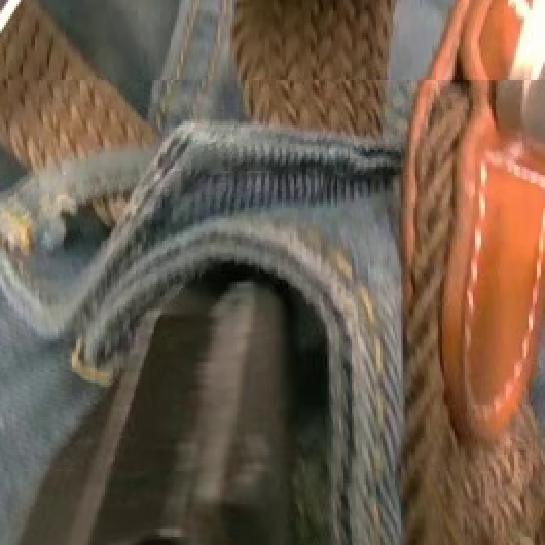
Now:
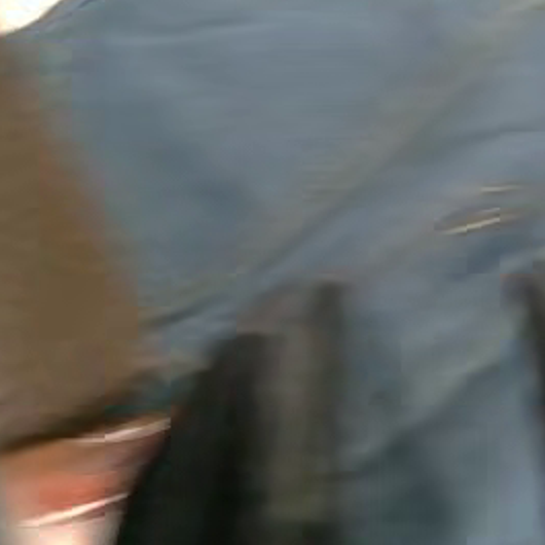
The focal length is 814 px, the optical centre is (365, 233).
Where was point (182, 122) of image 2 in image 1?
out of view
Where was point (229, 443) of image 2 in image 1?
on the gripper
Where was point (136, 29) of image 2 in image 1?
out of view
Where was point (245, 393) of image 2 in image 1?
on the gripper
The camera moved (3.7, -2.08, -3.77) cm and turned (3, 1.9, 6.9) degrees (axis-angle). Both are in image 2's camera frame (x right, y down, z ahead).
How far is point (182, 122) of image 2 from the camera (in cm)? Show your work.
In image 1: out of view, so can't triangulate
Depth ≈ 26.3 cm
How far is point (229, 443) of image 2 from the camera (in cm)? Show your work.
In image 1: it moves with the camera, so can't triangulate
Depth ≈ 6.7 cm
